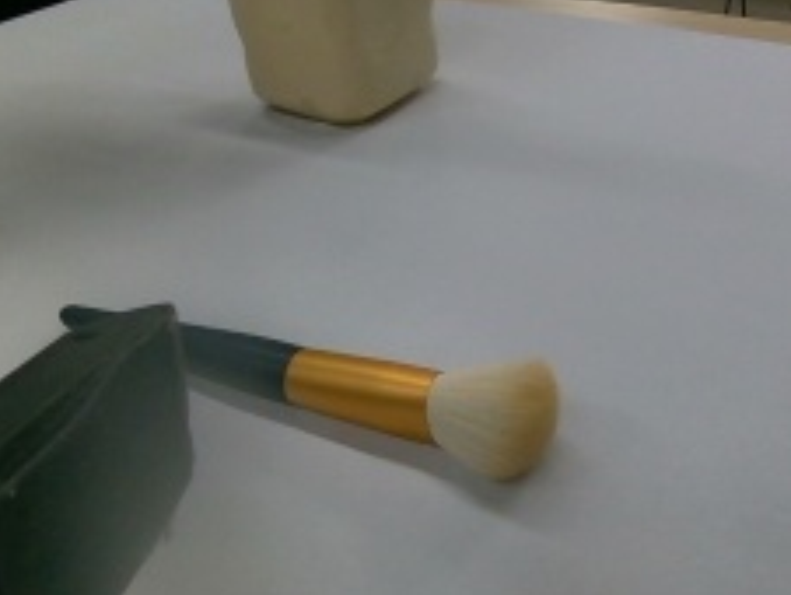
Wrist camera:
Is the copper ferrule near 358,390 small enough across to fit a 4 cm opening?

Yep

